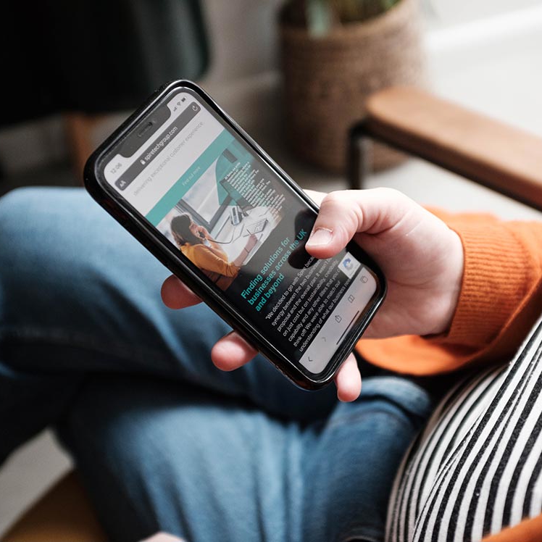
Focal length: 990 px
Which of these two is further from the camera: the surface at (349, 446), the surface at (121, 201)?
The surface at (349, 446).
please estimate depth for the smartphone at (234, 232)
45.3 centimeters.
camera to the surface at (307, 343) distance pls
46.6 centimeters.
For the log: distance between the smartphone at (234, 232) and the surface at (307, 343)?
6.3 centimeters.
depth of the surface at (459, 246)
49.4 centimeters.
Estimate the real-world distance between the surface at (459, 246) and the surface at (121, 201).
17.1 centimeters.
